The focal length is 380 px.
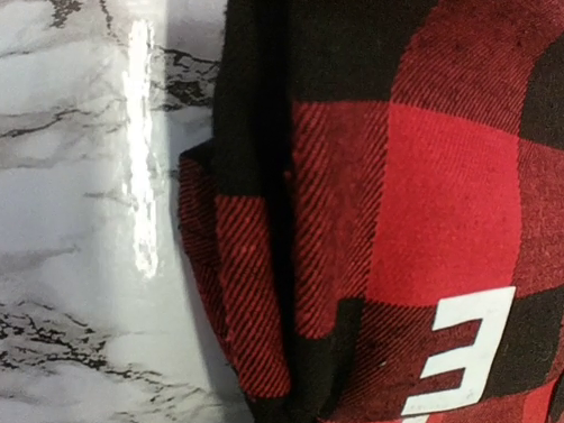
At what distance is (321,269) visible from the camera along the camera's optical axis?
0.063 m

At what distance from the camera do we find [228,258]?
65mm

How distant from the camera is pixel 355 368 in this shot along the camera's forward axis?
7.8cm

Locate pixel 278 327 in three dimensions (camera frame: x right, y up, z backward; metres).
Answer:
(-0.001, -0.021, -0.067)

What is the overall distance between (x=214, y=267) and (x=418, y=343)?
0.049 m

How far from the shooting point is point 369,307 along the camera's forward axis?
75 mm

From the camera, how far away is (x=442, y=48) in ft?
0.226

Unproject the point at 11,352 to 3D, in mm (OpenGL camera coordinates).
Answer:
(-56, -29, -61)

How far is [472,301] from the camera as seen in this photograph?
0.081 meters

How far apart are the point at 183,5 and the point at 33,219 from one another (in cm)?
5.4

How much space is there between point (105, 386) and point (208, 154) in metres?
0.056

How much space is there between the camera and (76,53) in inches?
2.46

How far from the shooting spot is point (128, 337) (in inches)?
2.91

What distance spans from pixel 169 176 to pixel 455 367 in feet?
0.272

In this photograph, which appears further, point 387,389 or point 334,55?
point 387,389

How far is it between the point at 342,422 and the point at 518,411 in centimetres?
6.7

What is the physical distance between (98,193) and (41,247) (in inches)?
0.62

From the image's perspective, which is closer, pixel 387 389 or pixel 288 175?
pixel 288 175

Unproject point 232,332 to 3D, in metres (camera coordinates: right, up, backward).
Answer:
(-0.009, -0.022, -0.067)

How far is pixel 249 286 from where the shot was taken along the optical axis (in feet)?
0.213
